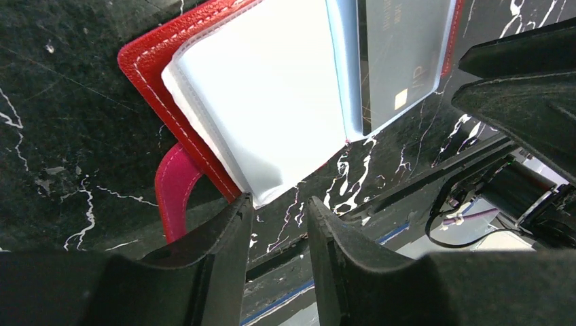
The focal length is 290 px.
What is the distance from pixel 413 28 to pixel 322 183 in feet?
0.34

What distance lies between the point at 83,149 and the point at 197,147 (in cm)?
3.9

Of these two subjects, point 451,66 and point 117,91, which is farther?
point 451,66

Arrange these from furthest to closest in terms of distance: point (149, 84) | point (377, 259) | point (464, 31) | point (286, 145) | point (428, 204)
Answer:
point (428, 204) → point (464, 31) → point (286, 145) → point (149, 84) → point (377, 259)

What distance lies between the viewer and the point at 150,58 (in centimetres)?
8.9

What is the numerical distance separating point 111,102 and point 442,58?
0.529ft

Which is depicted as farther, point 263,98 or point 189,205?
point 189,205

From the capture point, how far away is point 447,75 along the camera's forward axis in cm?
19.7

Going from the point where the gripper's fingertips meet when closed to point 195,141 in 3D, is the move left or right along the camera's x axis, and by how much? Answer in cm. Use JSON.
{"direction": "left", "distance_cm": 3.2}

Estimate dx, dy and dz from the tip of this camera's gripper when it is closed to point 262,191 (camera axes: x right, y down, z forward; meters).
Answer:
(-0.008, -0.004, 0.002)

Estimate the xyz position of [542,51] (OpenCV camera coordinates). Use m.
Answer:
(0.123, -0.054, 0.138)

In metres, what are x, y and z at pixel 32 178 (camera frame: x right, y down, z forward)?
(-0.086, 0.004, 0.099)

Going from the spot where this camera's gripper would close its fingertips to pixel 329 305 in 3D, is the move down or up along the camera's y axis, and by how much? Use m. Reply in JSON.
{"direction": "down", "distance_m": 0.020}

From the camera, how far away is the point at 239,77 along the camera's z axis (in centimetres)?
10.3

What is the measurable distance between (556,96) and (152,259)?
6.33 inches

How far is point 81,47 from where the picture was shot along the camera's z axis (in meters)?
0.08

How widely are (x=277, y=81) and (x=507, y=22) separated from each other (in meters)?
0.18

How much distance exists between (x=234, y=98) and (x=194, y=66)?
2.0cm

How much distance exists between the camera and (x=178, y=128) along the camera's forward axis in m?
0.11

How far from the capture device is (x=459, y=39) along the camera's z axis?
178mm

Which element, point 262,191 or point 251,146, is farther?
point 262,191

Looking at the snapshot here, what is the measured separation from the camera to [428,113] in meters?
0.21

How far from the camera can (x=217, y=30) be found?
0.295 feet

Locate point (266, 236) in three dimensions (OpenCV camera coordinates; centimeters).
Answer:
(-1.1, 4.8, 20.1)

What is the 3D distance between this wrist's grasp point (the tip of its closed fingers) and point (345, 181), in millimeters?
78

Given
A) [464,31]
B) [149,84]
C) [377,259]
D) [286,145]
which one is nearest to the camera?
[377,259]

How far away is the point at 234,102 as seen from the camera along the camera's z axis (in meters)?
0.11
